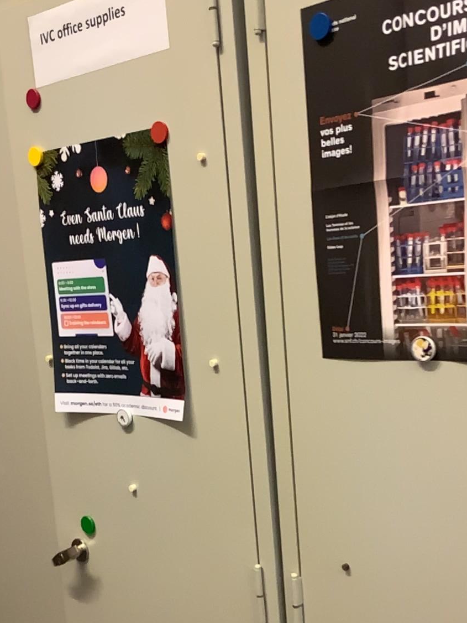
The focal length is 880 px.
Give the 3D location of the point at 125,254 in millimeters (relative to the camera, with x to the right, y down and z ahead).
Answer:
(-162, -84, 1336)

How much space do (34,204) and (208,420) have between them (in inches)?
19.6

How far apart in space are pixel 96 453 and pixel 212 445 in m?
0.27

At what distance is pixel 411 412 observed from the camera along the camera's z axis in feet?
3.39

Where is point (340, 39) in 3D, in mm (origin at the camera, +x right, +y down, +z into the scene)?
(125, -314, 1049)

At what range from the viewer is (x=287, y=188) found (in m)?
1.13

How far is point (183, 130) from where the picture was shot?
1.24 meters

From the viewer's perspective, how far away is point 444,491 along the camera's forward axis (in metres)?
1.01

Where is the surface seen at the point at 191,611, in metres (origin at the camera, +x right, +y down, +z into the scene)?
(-0.07, 0.47, 1.34)

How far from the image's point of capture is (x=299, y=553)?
1.18m

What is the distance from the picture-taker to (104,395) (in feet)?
4.60

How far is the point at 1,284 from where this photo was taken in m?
1.58

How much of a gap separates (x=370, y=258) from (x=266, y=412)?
0.27 metres

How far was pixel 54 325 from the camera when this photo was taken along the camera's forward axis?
4.79 ft

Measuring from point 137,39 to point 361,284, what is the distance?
0.50 m

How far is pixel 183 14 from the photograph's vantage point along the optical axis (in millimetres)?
1219
